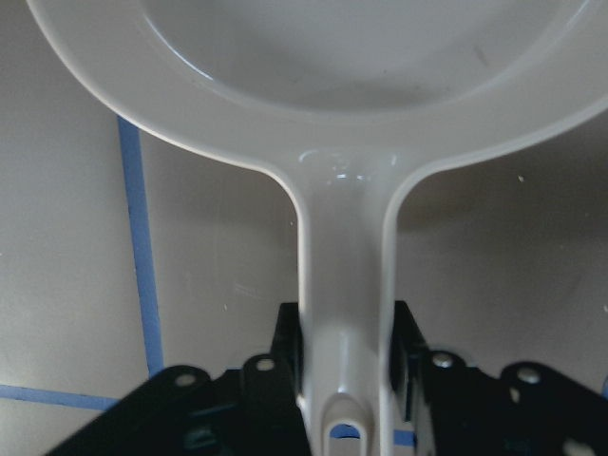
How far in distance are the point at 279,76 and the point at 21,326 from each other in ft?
0.67

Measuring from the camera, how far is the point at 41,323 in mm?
249

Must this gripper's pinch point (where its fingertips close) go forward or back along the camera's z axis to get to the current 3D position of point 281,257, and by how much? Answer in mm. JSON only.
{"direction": "forward", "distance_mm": 59}

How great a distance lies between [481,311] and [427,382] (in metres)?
0.12

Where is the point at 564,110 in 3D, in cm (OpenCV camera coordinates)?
(8.2, -3.8, 14.4)

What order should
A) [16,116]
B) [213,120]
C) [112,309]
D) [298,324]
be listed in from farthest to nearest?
[112,309], [16,116], [213,120], [298,324]

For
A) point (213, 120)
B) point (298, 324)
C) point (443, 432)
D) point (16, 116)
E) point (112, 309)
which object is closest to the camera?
point (443, 432)

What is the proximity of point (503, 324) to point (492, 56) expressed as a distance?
4.87 inches

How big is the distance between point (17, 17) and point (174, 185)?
10.1cm

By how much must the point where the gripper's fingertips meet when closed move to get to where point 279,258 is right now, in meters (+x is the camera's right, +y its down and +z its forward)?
(-0.027, -0.023, 0.060)

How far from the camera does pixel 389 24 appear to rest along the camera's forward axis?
17.5 cm

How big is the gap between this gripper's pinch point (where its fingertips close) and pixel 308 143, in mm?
70

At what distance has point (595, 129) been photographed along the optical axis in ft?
0.60

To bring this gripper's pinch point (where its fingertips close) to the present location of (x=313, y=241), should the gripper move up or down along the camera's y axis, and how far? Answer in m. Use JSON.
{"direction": "up", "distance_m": 0.033}

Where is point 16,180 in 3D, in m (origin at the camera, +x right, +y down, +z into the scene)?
(-0.149, -0.023, 0.223)

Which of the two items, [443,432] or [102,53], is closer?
[443,432]

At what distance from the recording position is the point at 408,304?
0.717ft

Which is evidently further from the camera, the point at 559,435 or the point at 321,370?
the point at 321,370

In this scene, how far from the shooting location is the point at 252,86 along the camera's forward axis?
18.7 centimetres

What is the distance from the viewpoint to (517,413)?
9.8 cm

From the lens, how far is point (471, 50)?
17.6 cm

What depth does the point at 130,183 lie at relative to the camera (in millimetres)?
216

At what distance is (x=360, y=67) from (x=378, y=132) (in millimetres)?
30

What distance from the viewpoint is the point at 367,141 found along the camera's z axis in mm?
165

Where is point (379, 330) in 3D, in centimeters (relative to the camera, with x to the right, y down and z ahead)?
(2.3, 3.5, 15.1)

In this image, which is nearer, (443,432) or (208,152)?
(443,432)

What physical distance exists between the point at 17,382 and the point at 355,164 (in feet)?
0.81
